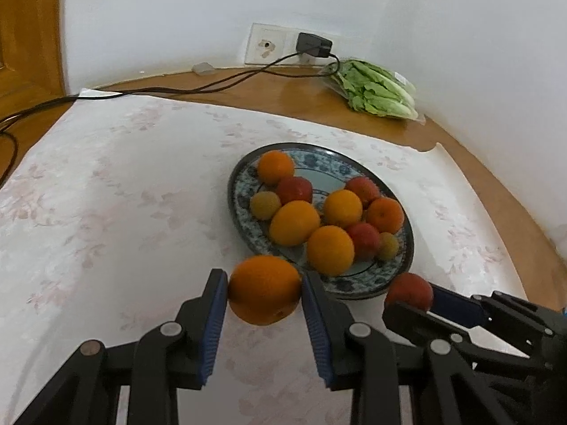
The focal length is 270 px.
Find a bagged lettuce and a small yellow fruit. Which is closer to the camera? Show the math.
Bagged lettuce: at (370, 89), depth ≈ 45.6 cm
Small yellow fruit: at (264, 203), depth ≈ 20.9 cm
Depths: 20.9 < 45.6
Closer: small yellow fruit
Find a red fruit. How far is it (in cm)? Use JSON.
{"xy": [366, 237], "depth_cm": 19.5}
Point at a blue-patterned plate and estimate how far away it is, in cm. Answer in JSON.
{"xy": [329, 169], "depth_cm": 28.7}
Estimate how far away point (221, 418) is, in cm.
11.9
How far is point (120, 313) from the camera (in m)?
0.146
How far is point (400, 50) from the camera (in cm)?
58.9
